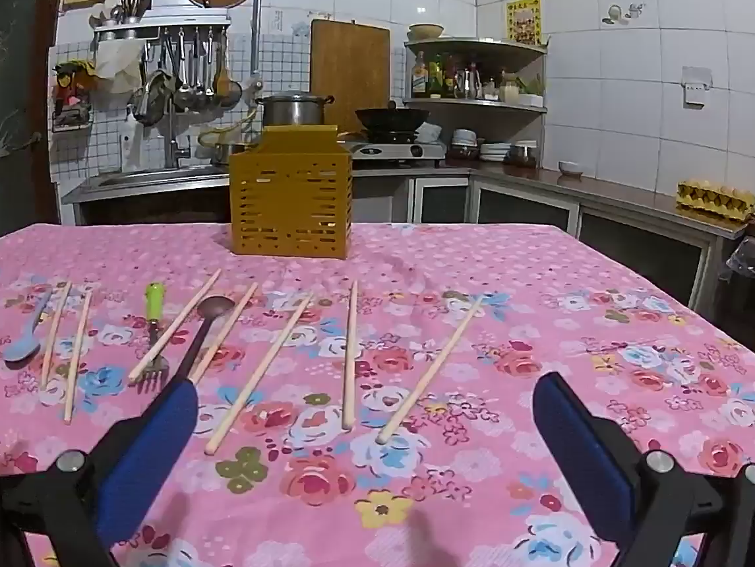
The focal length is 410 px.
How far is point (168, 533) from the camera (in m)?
0.13
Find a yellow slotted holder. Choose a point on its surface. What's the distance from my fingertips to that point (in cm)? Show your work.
Where the fingertips would meet: at (366, 369), depth ≈ 12.9 cm
Yellow slotted holder: at (290, 206), depth ≈ 49.4 cm
Ahead = object depth - fingertip depth = 49.4 - 12.9 = 36.5 cm
Right of the fingertips ≈ -9.1 cm
Down from the fingertips ≈ -9.8 cm
Total distance = √(ahead² + right² + down²) = √(36.5² + (-9.1)² + (-9.8)²) = 38.9 cm
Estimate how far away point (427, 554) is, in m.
0.14
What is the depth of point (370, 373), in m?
0.27
